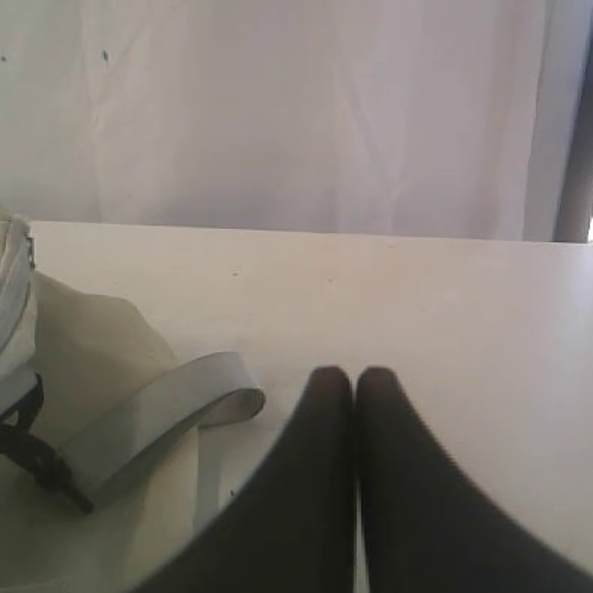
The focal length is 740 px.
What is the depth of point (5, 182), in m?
0.767
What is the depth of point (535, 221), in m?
0.862
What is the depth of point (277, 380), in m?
0.515
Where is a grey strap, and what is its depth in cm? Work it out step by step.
Location: (211, 390)
Endpoints: (70, 466), (250, 373)
Size in the image = √((250 - 70)² + (466 - 373)²) = 203 px
Actual size ≈ 11.7 cm
Distance from the camera = focal length · actual size / size in the image = 740 · 11.7 / 203 = 42.7 cm
